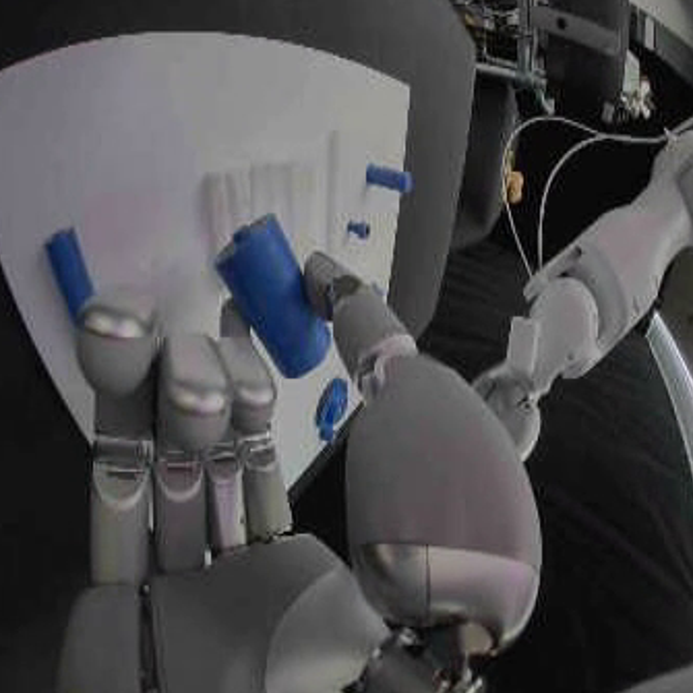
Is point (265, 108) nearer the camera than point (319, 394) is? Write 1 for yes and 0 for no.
1
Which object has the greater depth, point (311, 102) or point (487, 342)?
Point (487, 342) lies farther out.
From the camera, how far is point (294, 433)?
Approximately 30.5 cm.
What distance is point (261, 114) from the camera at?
It's about 14.1 cm away.
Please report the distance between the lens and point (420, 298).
62.4 cm or so.
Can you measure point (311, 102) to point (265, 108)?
Close to 4.3 cm.
